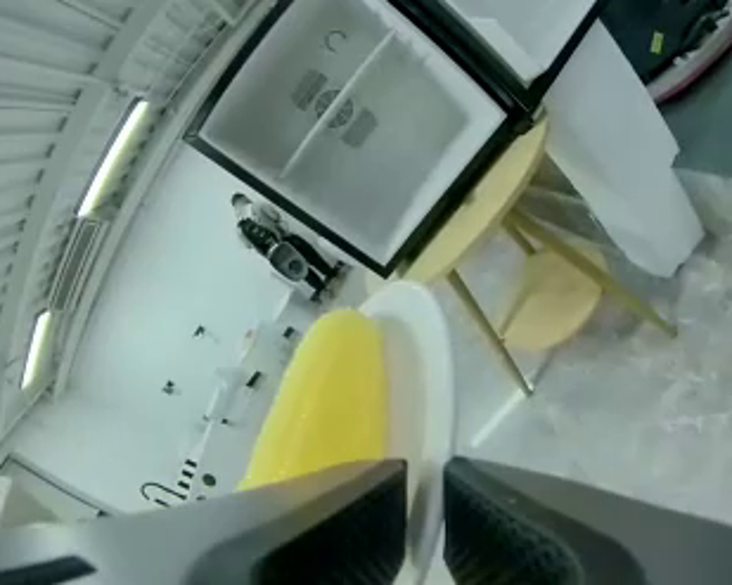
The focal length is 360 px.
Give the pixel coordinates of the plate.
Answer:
[422,368]

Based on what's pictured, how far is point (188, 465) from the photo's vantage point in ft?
8.052

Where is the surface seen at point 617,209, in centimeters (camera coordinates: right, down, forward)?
(69.1, -23.8, 83.1)

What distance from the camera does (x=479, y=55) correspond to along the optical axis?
52.9 cm

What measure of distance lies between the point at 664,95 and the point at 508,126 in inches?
29.11

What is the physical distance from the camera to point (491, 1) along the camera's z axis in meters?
0.508

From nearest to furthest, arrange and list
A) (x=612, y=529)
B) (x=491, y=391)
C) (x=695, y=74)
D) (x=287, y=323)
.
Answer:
(x=612, y=529) < (x=695, y=74) < (x=491, y=391) < (x=287, y=323)

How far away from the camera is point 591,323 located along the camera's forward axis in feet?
3.501

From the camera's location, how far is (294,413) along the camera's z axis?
0.138 meters

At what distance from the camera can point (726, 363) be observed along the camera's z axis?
61.4 centimetres

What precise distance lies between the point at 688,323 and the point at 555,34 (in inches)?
33.17

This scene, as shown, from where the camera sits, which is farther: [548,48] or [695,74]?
[695,74]

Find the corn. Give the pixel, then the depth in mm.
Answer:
(311, 399), 137 mm

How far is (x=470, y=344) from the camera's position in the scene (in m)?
1.579

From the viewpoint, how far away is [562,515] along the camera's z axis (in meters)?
0.064

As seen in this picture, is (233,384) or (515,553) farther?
(233,384)

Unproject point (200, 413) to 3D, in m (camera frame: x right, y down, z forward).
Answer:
(-2.287, 1.617, 4.666)

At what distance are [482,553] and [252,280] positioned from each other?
4.323m

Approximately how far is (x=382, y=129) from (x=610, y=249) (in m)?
0.974
